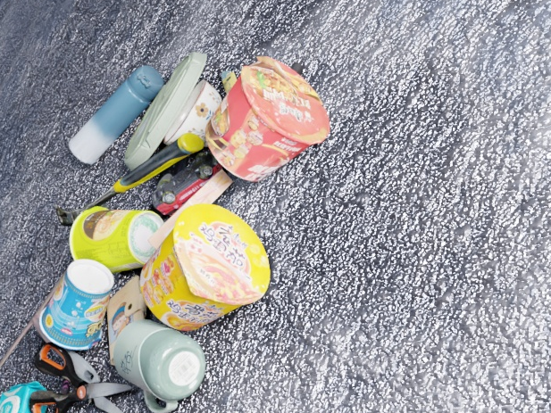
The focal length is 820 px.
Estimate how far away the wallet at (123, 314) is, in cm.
119.0
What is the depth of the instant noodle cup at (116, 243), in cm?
123.2
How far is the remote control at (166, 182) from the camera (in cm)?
128.2
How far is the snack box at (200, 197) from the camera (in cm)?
110.9
